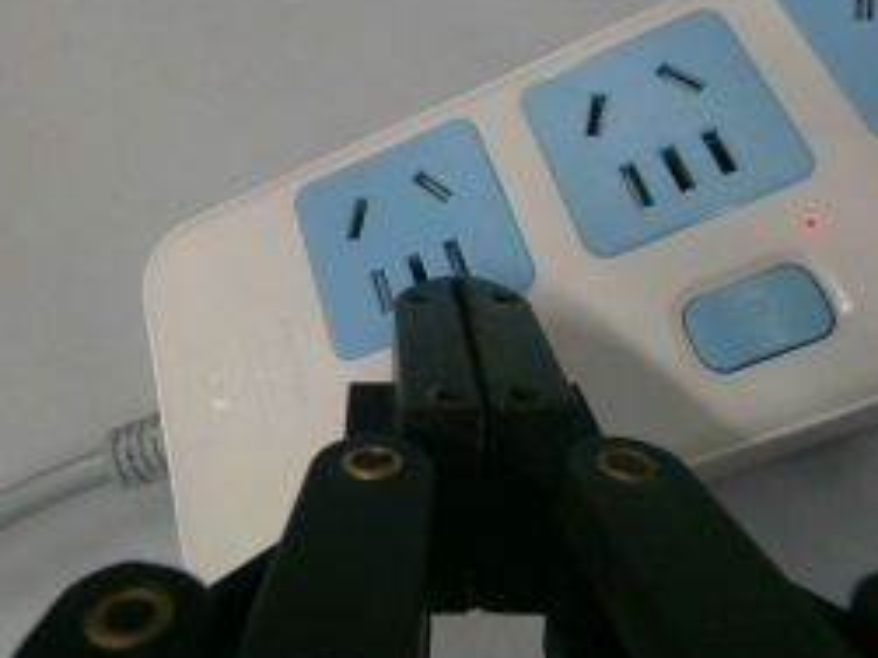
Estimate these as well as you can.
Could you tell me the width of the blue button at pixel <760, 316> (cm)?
1.0 cm
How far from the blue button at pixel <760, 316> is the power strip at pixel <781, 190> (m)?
0.019 m
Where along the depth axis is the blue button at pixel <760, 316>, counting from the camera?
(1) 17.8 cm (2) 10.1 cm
2
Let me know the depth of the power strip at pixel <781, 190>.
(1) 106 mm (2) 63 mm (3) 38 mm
1
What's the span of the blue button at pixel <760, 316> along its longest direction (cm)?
1.8 cm
